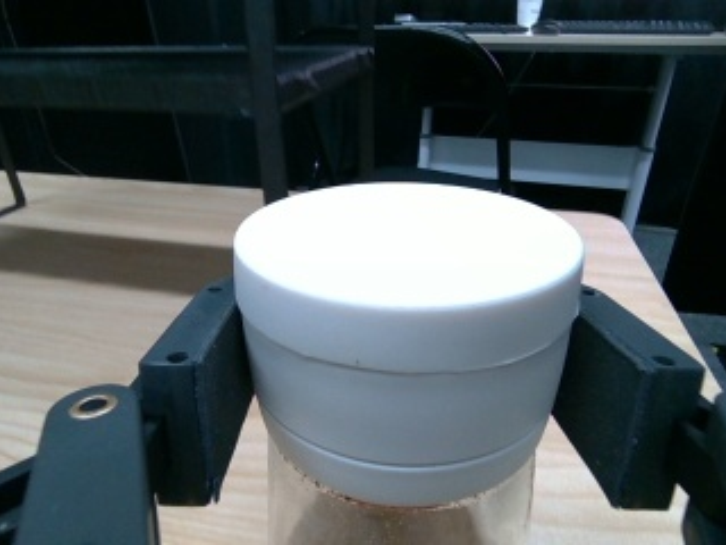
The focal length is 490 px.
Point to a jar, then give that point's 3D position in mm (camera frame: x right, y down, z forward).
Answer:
(407, 341), at (6, 9, 63)

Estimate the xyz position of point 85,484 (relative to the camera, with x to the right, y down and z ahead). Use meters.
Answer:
(-0.030, 0.023, 0.051)

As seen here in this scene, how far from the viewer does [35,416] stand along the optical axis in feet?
0.918

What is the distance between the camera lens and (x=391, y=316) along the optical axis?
0.062m

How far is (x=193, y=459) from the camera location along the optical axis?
0.231 feet

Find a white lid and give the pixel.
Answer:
(409,257)

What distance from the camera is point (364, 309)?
6.3 centimetres

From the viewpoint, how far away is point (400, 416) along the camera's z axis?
0.069m

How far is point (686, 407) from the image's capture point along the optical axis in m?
0.069

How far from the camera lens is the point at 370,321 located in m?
0.063

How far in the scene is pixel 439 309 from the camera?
0.204 ft

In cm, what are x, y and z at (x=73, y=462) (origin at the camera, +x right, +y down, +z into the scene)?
(-3.3, 2.1, 5.4)
